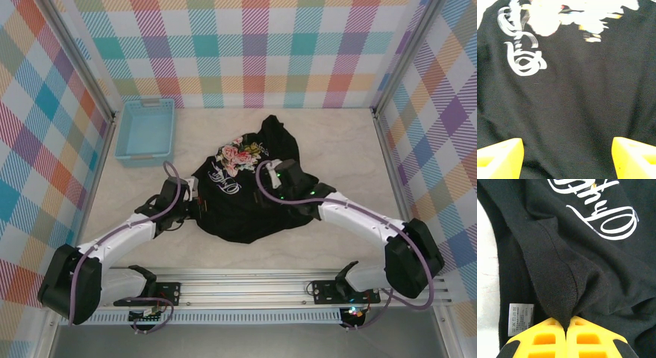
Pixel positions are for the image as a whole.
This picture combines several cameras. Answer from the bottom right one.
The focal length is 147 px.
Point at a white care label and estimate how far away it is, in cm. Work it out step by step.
Position in the image: (521, 318)
Endpoints: (508, 319), (533, 320)
Size in the image = sqrt((533 - 508)^2 + (320 - 319)^2) = 25 px
Physical size ≈ 2.1 cm
Distance = focal length * physical size / size in the image = 147 * 2.1 / 25 = 12.3 cm
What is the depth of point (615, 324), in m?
0.155
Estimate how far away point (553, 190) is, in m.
0.146
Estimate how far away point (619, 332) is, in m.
0.155
